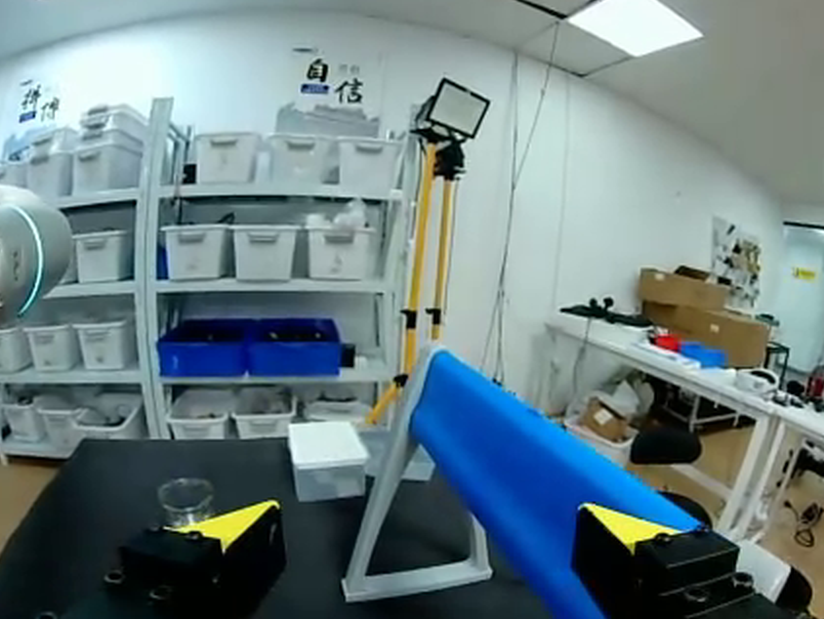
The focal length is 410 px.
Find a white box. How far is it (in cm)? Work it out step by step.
Position in the image: (327, 450)
Opposite edges: (292, 464), (368, 455)
Apparent size = √((368 - 292)² + (464 - 455)²) = 77 px
Real size ≈ 10.6 cm
Distance = focal length × real size / apparent size = 410 × 10.6 / 77 = 56.4 cm
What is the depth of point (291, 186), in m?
1.563
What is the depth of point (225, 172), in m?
1.461
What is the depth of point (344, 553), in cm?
44.5
